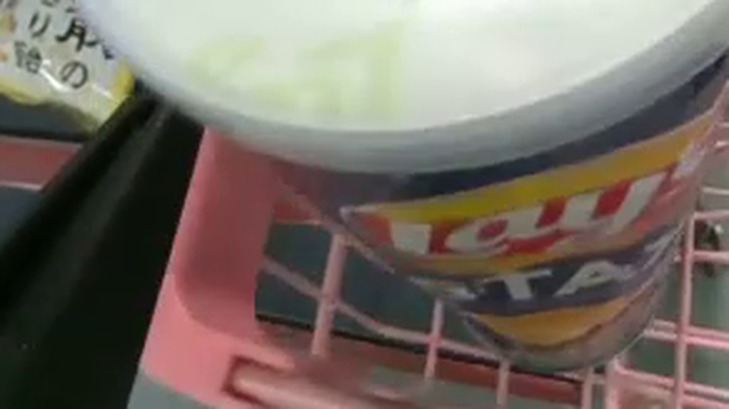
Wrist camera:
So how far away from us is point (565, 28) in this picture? 6.0 cm from the camera.
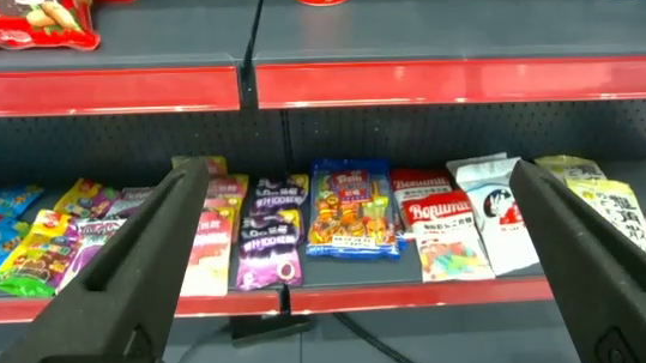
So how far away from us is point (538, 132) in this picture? 81.6 cm from the camera.
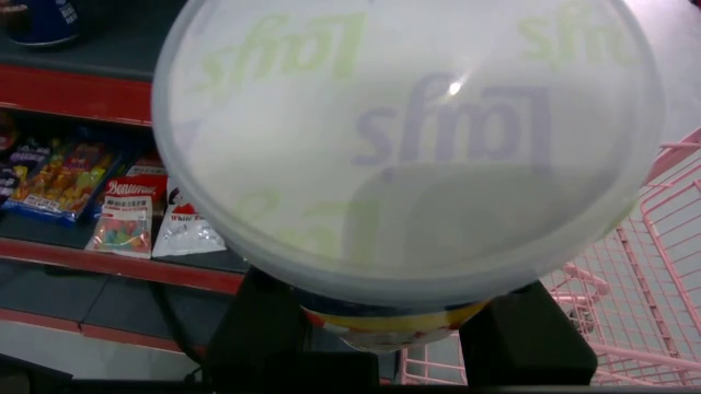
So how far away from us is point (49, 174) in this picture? 74.8 cm from the camera.
